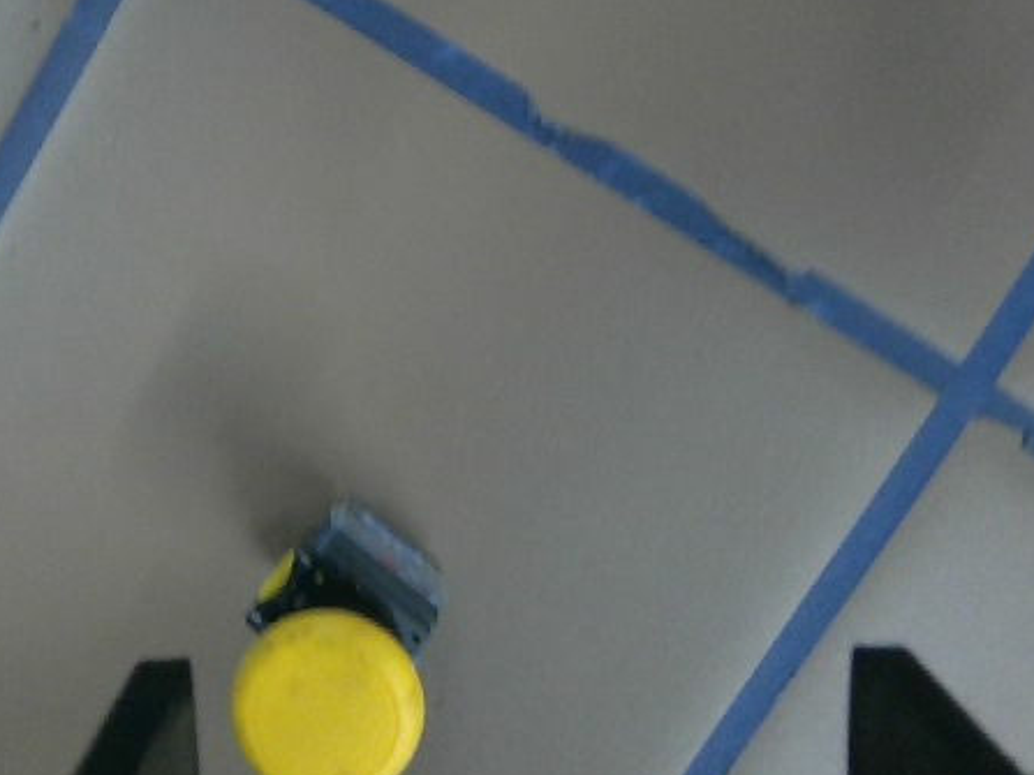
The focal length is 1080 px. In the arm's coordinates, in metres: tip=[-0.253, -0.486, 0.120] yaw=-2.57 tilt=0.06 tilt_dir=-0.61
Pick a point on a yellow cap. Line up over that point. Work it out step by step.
Yellow cap: pixel (329, 695)
Where the gripper would land: (492, 483)
Error right in the image ≈ -0.036 m
Error up in the image ≈ -0.028 m
Image right, in the arm's axes = (cos(yaw), sin(yaw)) = (cos(-2.57), sin(-2.57)) = (-0.841, -0.541)
Image up, in the arm's axes = (-sin(yaw), cos(yaw)) = (0.541, -0.841)
Move = error right × image right + error up × image up = -0.036 × (-0.841, -0.541) + (-0.028) × (0.541, -0.841) = (0.015, 0.043) m
New position = tip + move = (-0.253, -0.486) + (0.015, 0.043) = (-0.238, -0.443) m
Distance to move = √(0.015² + 0.043²) = 0.046 m
Lined up before the move (within 0.02 m)? 0.046 ≥ 0.02, so no
